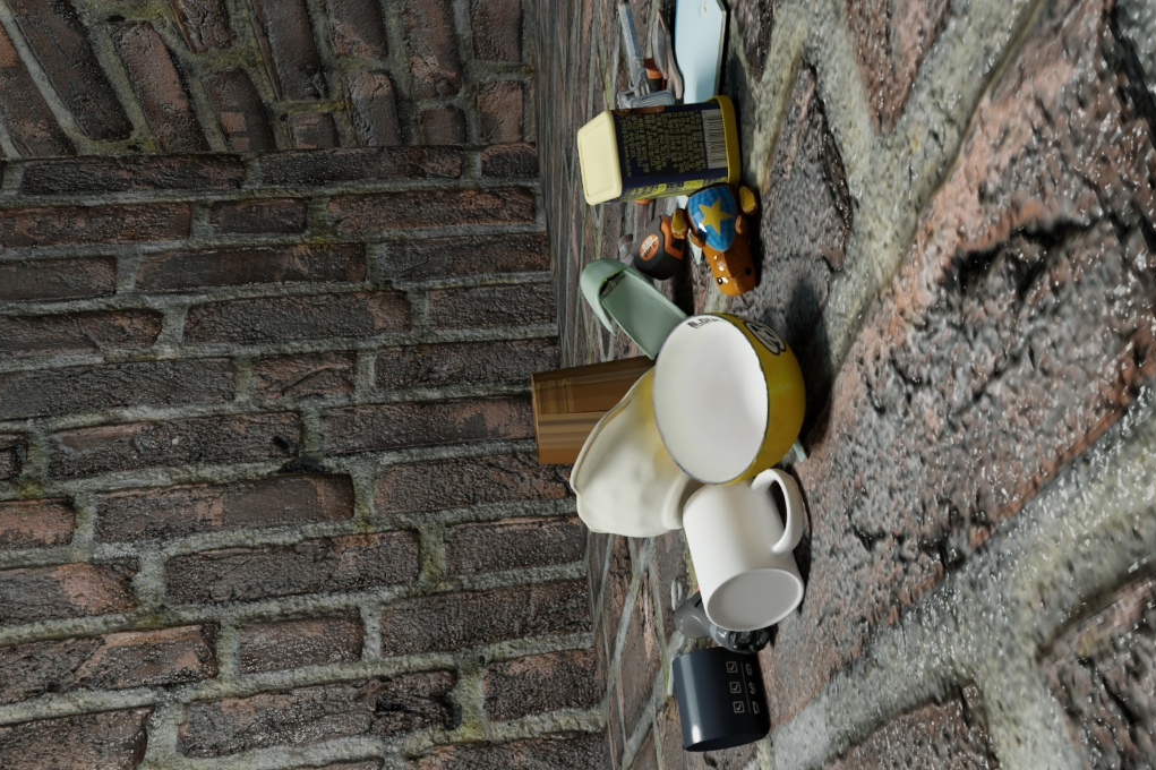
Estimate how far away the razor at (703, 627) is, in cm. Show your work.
Edges: (676, 606), (761, 649)
True size parallel to the image plane ≈ 8.3 cm
Size in the image = √((761 - 676)² + (649 - 606)²) = 95 px
Focal length ≈ 1040 px
Depth = focal length · true size / size in the image = 1040 · 8.3 / 95 = 90.9 cm
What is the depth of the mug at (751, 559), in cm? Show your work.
Edges: (764, 470), (764, 628)
True size parallel to the image plane ≈ 11.7 cm
Size in the image = 628 - 470 = 158 px
Depth = focal length · true size / size in the image = 1040 · 11.7 / 158 = 77.0 cm
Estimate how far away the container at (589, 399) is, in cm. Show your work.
Edges: (532, 375), (641, 375)
True size parallel to the image plane ≈ 12.2 cm
Size in the image = 641 - 532 = 109 px
Depth = focal length · true size / size in the image = 1040 · 12.2 / 109 = 116.4 cm
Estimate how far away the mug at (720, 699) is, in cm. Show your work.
Edges: (711, 647), (728, 748)
True size parallel to the image plane ≈ 9.3 cm
Size in the image = √((728 - 711)² + (748 - 647)²) = 102 px
Depth = focal length · true size / size in the image = 1040 · 9.3 / 102 = 94.8 cm
